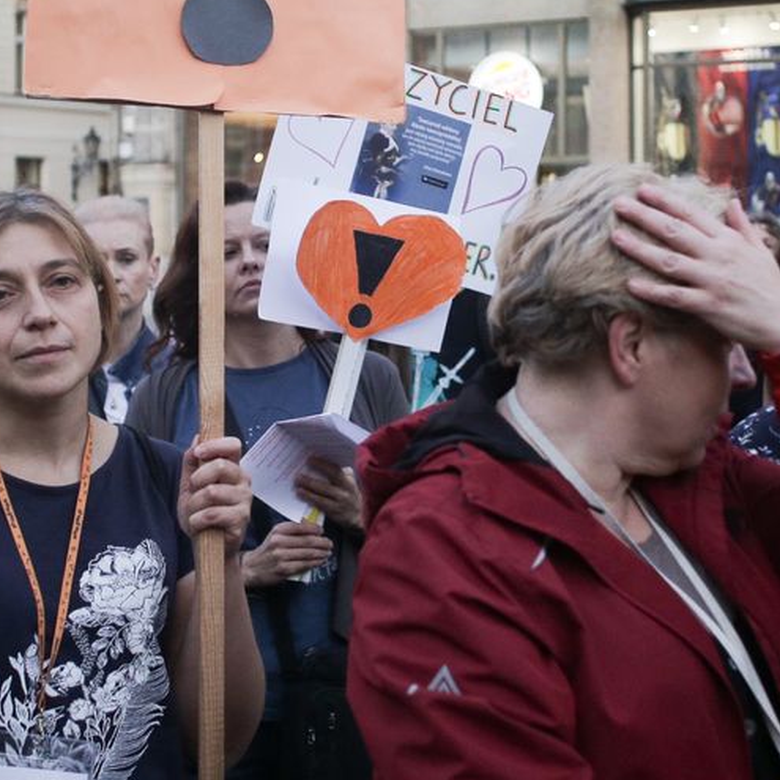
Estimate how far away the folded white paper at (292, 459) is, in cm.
364.5
